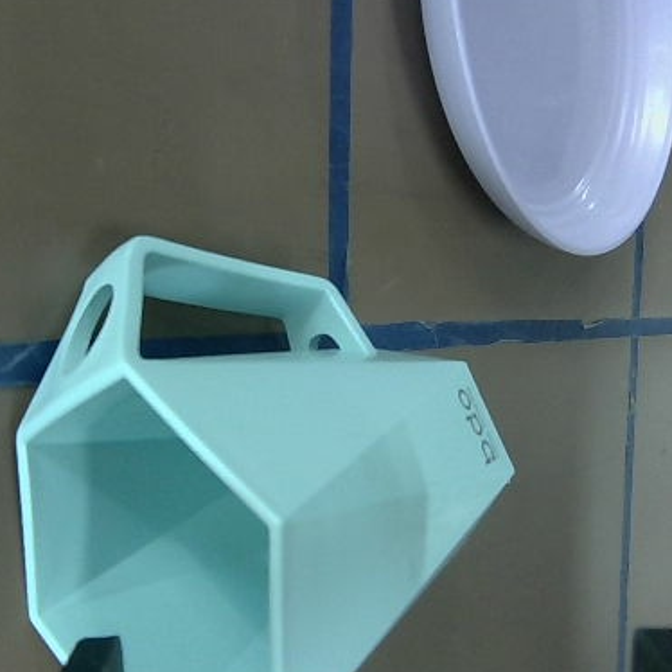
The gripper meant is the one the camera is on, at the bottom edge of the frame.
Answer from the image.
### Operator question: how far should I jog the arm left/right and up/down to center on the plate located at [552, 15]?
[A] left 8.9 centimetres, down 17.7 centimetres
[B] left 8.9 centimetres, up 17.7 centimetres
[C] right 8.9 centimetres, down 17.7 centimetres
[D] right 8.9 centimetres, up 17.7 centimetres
D

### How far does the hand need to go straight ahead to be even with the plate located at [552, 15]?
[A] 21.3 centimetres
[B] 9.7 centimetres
A

